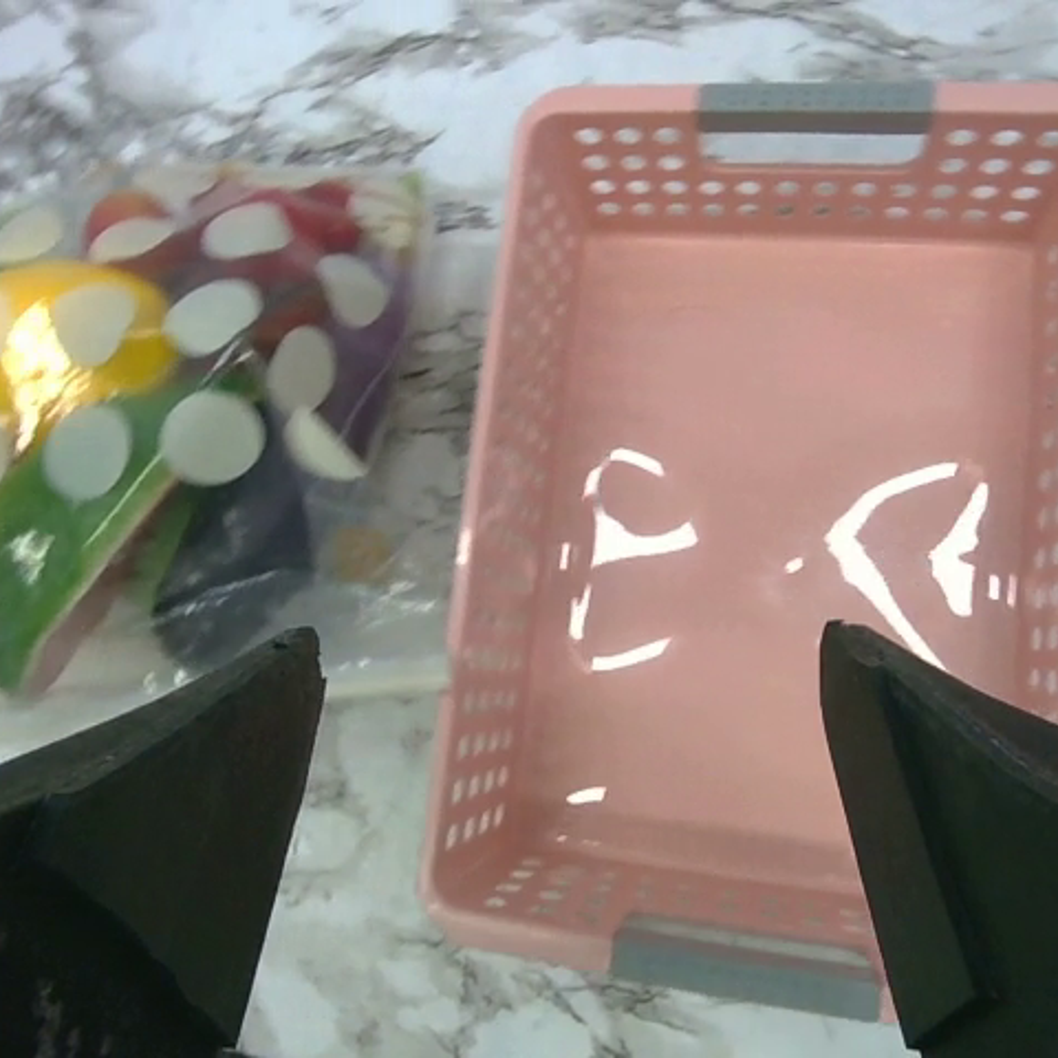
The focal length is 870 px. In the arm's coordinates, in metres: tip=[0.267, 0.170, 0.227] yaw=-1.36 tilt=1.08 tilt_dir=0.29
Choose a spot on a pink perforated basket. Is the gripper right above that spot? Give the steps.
Pink perforated basket: at (801, 386)
Going straight down, the gripper lands at: (681, 685)
Offset right in the picture ≈ 0.055 m
Offset up in the picture ≈ 0.122 m
Picture right, in the arm's axes = (cos(yaw), sin(yaw)) = (cos(-1.36), sin(-1.36)) = (0.209, -0.978)
Picture up, in the arm's axes = (-sin(yaw), cos(yaw)) = (0.978, 0.209)
Move = offset right × picture right + offset up × picture up = 0.055 × (0.209, -0.978) + 0.122 × (0.978, 0.209) = (0.131, -0.028) m
Goal = tip + move = (0.267, 0.170) + (0.131, -0.028) = (0.398, 0.142) m
Length of the move = √(0.131² + (-0.028)²) = 0.134 m
Lined up (within 0.02 m)? 0.134 ≥ 0.02, so no
